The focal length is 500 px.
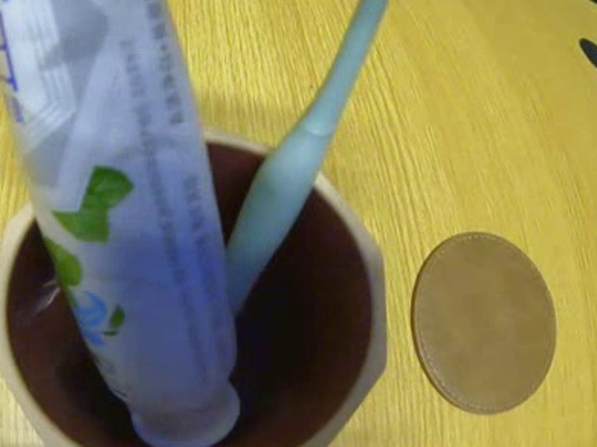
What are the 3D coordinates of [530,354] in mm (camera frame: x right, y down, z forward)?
(130, 74, 235)

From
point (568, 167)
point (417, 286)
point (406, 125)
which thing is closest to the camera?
point (417, 286)

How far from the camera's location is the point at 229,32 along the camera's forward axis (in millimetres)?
258

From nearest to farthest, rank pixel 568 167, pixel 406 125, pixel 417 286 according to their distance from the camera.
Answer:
1. pixel 417 286
2. pixel 406 125
3. pixel 568 167

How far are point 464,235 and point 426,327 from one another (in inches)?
2.38

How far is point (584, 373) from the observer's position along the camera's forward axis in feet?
0.804

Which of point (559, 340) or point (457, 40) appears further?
point (457, 40)

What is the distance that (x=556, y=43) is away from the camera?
373 mm

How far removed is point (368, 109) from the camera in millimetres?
261

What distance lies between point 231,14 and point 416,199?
158mm

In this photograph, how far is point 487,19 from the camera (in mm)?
346

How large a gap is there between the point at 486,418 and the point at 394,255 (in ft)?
0.341

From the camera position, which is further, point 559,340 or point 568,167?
point 568,167

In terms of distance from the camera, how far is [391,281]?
0.224 metres

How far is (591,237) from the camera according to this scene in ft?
0.935

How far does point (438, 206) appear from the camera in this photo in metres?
0.249

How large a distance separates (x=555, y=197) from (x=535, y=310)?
0.287 ft

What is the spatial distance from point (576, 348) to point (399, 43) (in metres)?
0.234

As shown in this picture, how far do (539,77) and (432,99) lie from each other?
0.132 metres

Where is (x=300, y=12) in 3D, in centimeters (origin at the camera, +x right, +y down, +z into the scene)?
(0.8, -14.8, 28.0)

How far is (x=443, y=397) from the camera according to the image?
21.1cm

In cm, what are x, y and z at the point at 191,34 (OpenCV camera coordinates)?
(-5.3, -12.2, 25.1)

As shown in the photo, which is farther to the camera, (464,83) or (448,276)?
(464,83)
